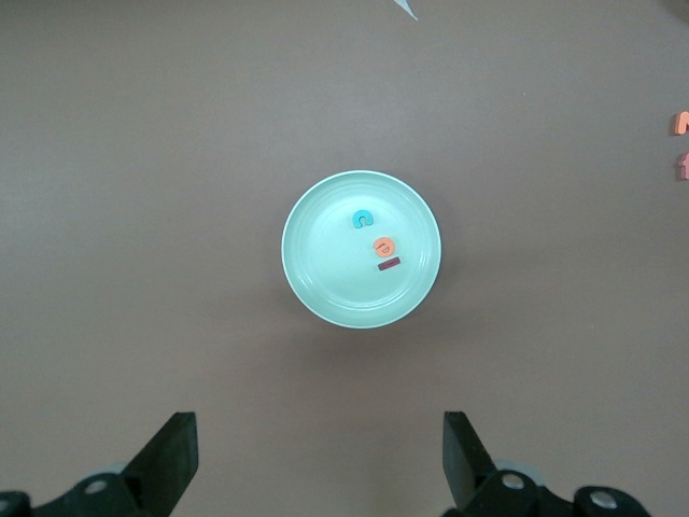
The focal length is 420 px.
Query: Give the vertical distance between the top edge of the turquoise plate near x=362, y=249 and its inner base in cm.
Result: 1.9
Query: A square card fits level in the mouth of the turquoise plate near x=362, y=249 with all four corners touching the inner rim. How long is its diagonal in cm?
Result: 18.5
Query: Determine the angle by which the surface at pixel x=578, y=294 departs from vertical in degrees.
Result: 90
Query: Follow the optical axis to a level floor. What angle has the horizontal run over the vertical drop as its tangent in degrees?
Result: 10
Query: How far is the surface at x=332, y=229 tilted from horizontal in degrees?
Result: 1
